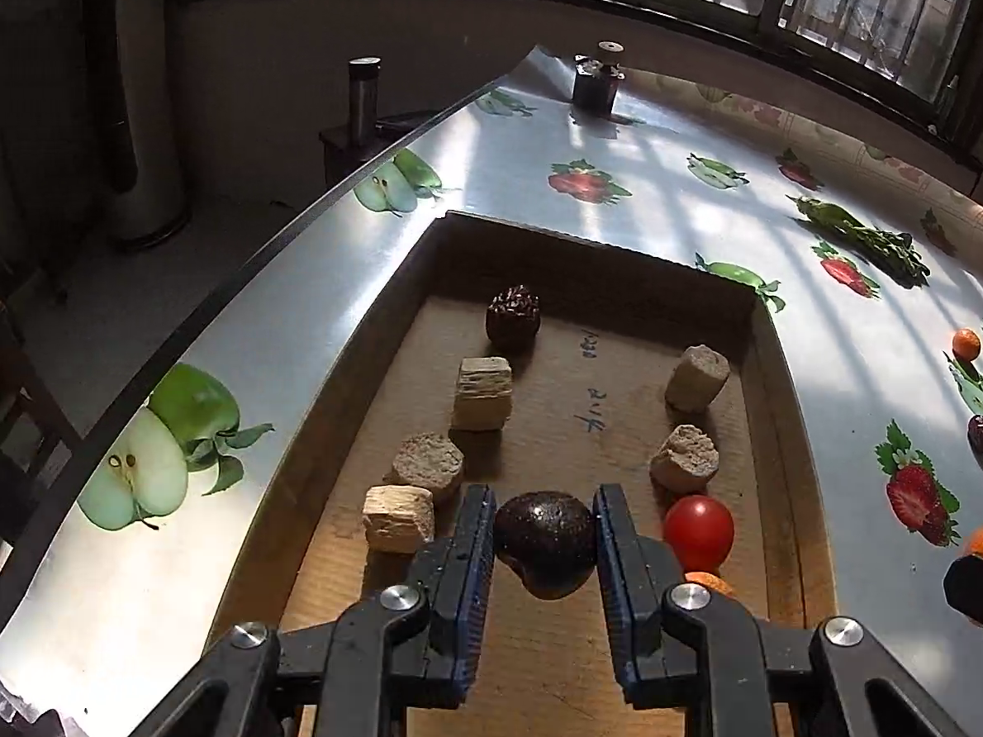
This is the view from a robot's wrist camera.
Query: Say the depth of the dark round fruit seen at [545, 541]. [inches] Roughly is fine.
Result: It's 4 inches away.
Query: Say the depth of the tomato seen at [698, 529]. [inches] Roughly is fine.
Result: It's 7 inches away.
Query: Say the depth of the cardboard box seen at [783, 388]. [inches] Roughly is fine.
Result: It's 9 inches away.
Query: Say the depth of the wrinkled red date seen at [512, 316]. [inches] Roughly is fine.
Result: It's 10 inches away.
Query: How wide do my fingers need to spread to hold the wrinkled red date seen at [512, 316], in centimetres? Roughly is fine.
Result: That'd be about 3 centimetres.
